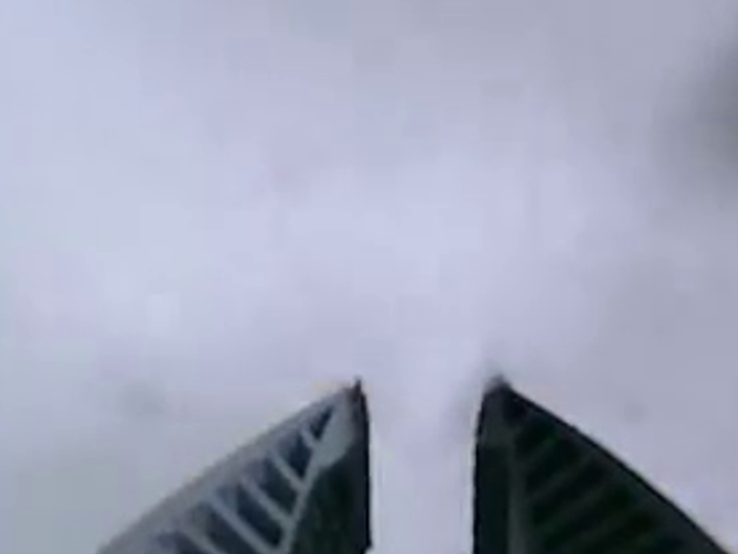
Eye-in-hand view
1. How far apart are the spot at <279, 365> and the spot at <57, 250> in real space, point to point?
~4.9 cm
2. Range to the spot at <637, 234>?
About 19.3 cm from the camera.
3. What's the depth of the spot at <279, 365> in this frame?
Roughly 20.6 cm from the viewpoint.
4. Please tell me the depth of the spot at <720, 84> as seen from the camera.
Looks like 19.6 cm.
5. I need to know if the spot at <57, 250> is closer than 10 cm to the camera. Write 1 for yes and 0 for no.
0
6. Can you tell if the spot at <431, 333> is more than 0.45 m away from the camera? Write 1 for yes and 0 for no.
0
